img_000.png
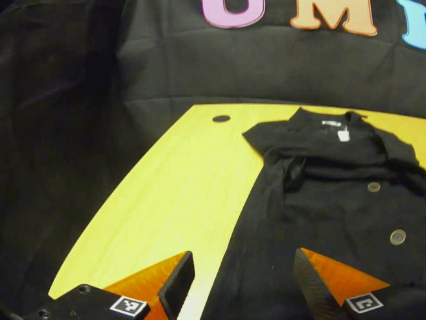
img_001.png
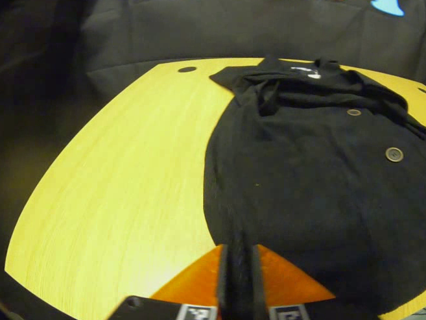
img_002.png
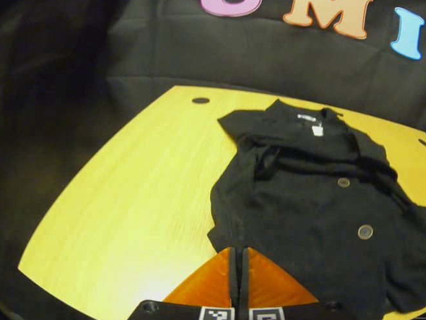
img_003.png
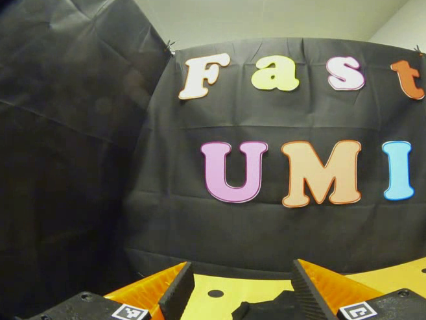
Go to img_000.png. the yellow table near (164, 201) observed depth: 307 mm.
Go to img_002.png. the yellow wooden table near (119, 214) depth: 254 mm.
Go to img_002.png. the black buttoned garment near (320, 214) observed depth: 238 mm.
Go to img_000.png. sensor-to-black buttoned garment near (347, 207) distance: 222 mm.
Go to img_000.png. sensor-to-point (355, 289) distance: 61 mm.
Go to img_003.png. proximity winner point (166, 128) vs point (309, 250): Point (309, 250).
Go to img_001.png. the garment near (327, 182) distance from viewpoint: 159 mm.
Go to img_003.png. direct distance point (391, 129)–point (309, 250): 686 mm.
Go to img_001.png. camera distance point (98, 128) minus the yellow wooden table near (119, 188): 113 mm.
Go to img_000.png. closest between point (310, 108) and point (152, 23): Point (310, 108).
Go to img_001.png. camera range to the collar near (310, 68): 424 mm.
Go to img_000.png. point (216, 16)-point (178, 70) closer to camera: Point (216, 16).
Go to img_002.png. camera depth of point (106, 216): 250 mm.
